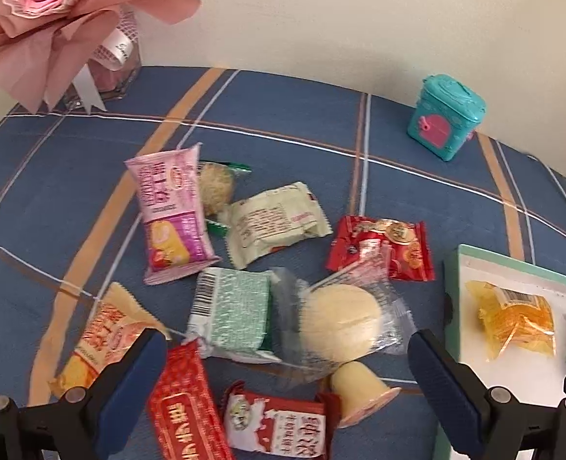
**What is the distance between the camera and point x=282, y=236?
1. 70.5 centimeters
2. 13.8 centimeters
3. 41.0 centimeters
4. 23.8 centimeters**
4

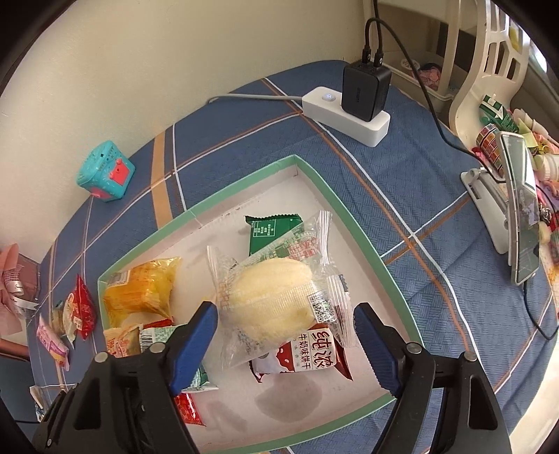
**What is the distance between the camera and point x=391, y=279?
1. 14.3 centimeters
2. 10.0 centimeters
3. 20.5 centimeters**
1

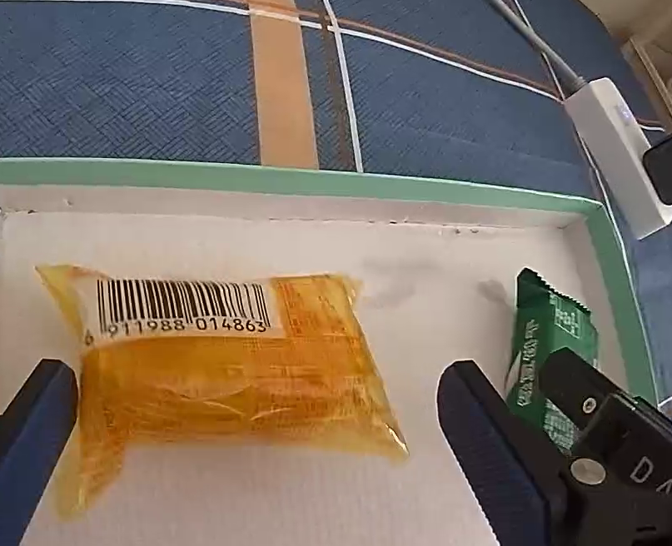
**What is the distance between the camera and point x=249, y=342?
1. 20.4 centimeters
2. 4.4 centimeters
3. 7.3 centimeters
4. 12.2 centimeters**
4

